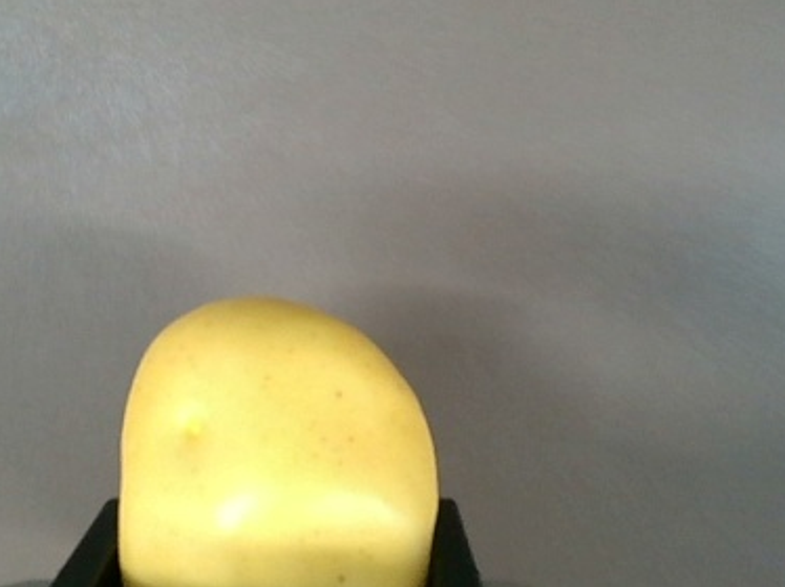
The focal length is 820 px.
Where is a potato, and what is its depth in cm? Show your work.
Position in the image: (276, 443)
Edge pixels: (120, 529), (430, 532)
Size in pixels = √((430 - 120)² + (532 - 529)²) = 310 px
Real size ≈ 4.8 cm
Distance from the camera = focal length · real size / size in pixels = 820 · 4.8 / 310 = 12.7 cm
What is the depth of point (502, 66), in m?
0.209
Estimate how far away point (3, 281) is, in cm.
22.7
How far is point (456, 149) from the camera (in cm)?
21.2
